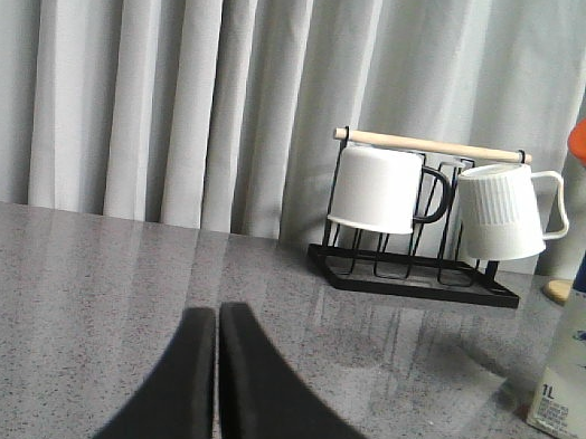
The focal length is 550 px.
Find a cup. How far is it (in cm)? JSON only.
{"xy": [500, 210], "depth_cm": 61.1}
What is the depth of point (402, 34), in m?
0.76
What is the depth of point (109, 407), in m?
0.35
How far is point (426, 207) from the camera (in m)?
0.65
